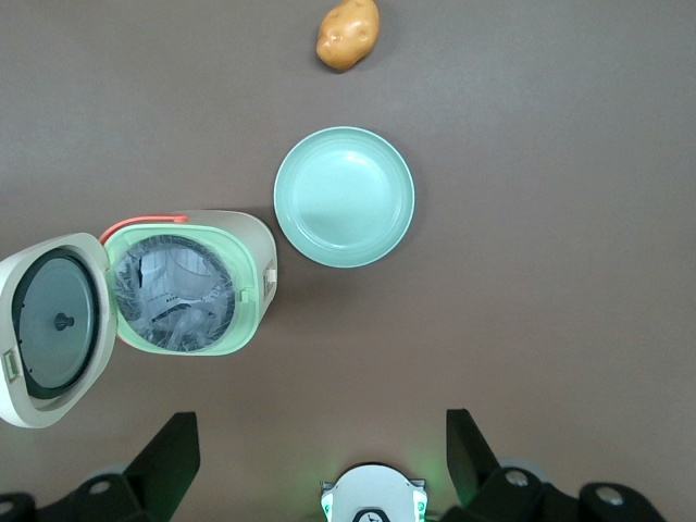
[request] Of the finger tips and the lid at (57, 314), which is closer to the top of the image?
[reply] the lid at (57, 314)
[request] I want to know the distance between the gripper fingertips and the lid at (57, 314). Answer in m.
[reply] about 0.381m
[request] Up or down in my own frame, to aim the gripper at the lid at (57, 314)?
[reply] down
